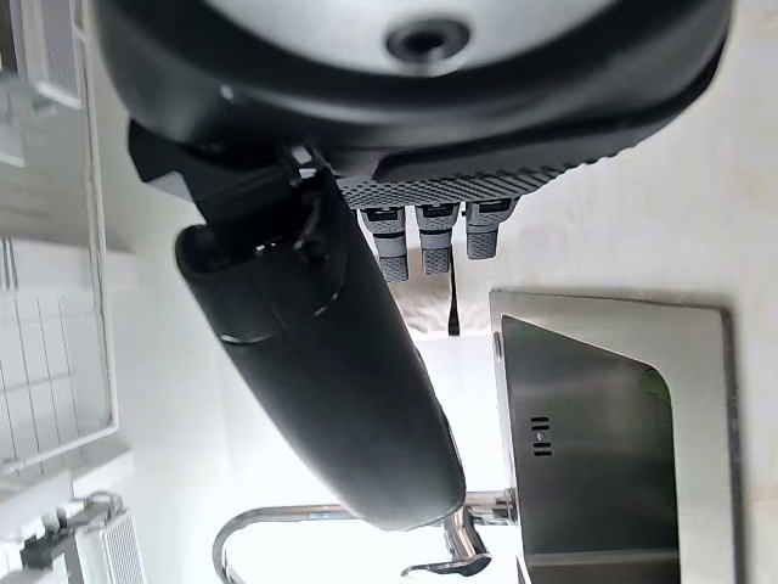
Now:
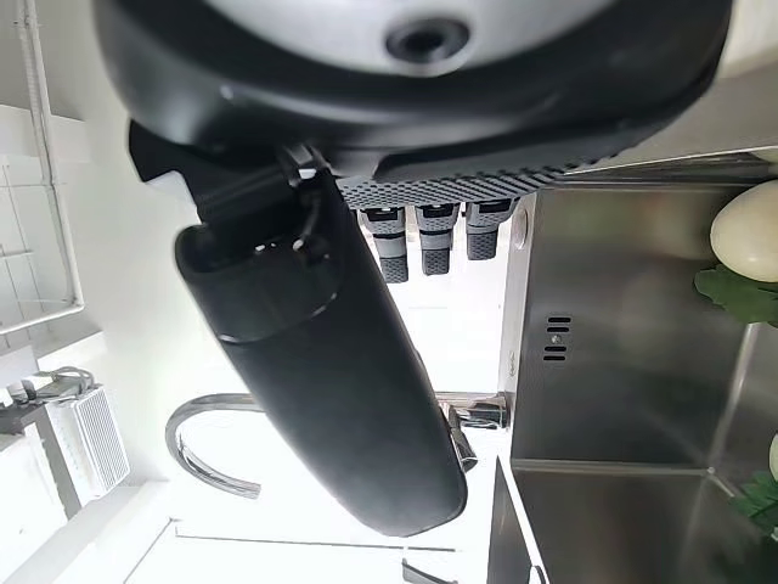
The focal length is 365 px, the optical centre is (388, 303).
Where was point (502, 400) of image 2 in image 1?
[509, 497]
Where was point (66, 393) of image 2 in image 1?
[95, 520]
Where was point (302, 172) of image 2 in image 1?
on the gripper
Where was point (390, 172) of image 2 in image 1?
on the gripper
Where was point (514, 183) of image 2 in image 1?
on the gripper
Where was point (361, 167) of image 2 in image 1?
on the gripper
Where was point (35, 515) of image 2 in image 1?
out of view
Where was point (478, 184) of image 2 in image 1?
on the gripper
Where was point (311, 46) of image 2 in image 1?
on the gripper
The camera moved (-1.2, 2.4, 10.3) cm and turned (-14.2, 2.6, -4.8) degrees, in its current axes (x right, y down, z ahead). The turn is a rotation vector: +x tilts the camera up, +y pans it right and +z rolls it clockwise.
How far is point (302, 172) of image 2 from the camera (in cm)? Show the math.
Same point in image 1: it moves with the camera, so can't triangulate
Estimated depth ≈ 5.6 cm
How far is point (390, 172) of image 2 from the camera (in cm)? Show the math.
Same point in image 1: it moves with the camera, so can't triangulate
Estimated depth ≈ 6.3 cm
